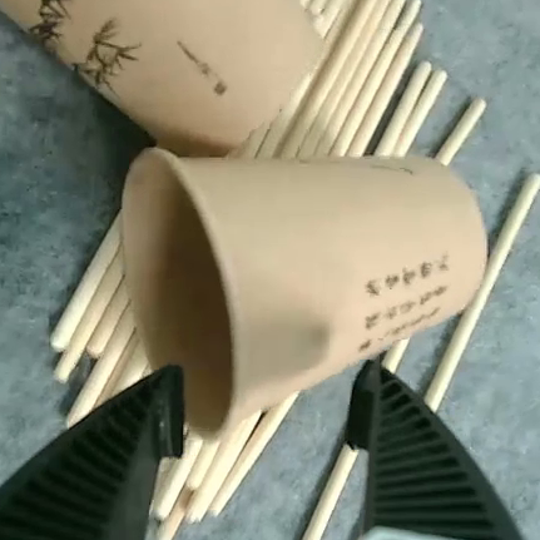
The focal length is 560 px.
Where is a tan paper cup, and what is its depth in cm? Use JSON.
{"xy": [275, 272], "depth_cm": 12.4}
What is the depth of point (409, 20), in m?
0.236
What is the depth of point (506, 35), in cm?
26.6
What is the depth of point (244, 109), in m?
0.150
